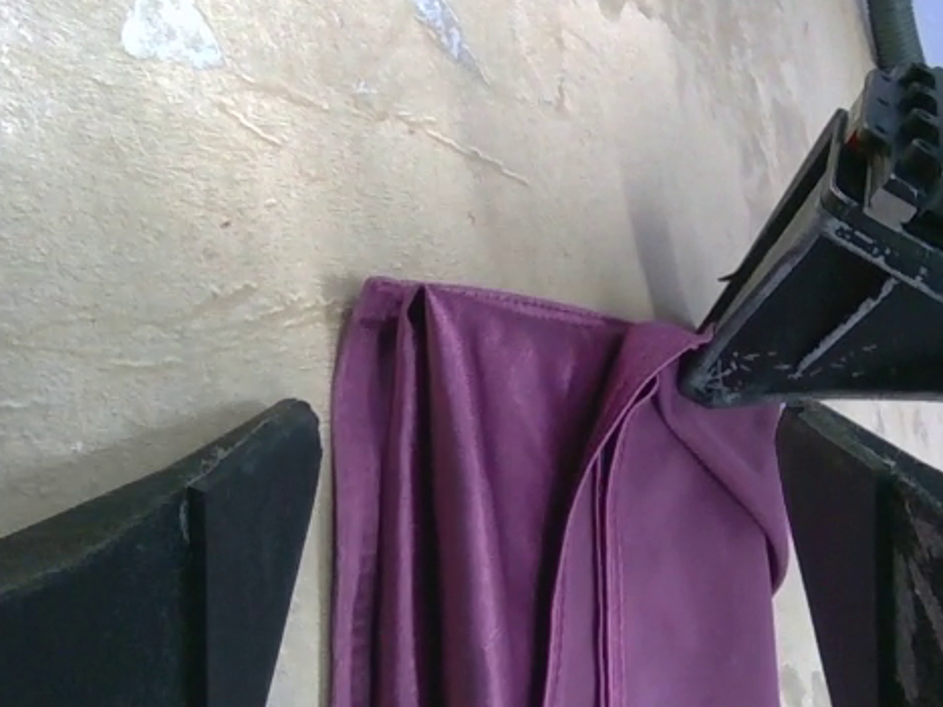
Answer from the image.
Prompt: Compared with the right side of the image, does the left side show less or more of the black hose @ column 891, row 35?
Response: less

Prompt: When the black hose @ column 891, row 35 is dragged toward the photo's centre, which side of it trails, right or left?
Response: right

